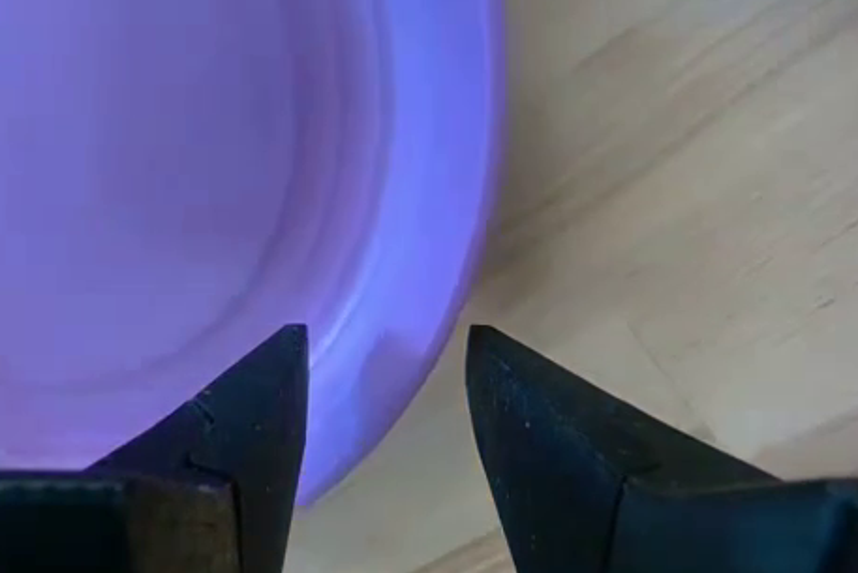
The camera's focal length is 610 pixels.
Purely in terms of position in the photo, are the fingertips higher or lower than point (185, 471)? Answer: higher
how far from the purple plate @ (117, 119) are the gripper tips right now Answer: 6.8 cm
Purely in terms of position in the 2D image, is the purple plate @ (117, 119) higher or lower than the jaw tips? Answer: higher
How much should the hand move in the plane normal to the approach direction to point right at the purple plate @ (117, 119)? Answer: left by 5.2 cm / up by 3.9 cm
